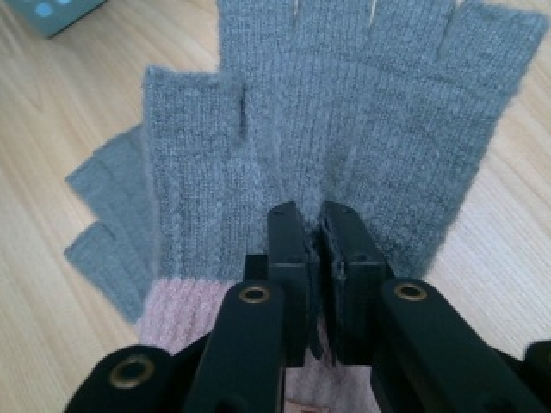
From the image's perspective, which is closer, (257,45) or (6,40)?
(257,45)

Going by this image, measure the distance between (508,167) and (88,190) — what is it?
0.851ft

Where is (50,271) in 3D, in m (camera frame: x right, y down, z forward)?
(-0.139, 0.040, 0.231)

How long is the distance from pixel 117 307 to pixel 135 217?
0.178 ft

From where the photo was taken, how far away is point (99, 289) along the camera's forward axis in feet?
0.75

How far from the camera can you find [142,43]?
0.26 m

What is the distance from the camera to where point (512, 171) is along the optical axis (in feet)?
0.74

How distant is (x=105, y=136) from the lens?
0.25m

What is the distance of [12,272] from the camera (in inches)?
9.16

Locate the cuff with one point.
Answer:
(186, 310)

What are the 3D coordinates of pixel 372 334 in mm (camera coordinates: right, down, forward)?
(20, 26, 75)

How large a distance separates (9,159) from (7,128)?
0.02m

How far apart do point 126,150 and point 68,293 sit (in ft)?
0.31

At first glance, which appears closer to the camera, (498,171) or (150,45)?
(498,171)

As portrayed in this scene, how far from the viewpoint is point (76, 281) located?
0.23 meters

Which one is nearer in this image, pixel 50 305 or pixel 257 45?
pixel 257 45

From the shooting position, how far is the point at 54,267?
232 mm

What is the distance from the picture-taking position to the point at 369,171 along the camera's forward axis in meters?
0.11
